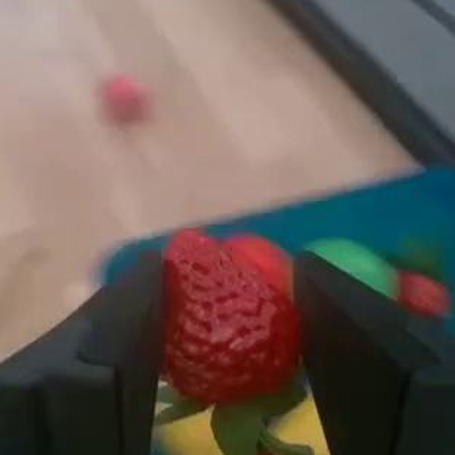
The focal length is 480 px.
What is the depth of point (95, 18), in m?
0.42
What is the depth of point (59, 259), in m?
0.29
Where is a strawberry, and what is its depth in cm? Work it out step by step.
Pixel: (232, 319)
Edge pixels: (230, 252), (232, 401)
Size in the image = √((232 − 230)² + (401 − 252)²) = 149 px
Actual size ≈ 2.9 cm
Distance = focal length × actual size / size in the image = 480 × 2.9 / 149 = 9.3 cm
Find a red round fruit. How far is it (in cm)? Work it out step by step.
Pixel: (423, 293)
Edge pixels: (399, 291), (449, 296)
Size in the image = √((449 − 399)² + (296 − 291)²) = 50 px
Actual size ≈ 2.5 cm
Distance = focal length × actual size / size in the image = 480 × 2.5 / 50 = 24.0 cm
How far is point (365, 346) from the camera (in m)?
0.07
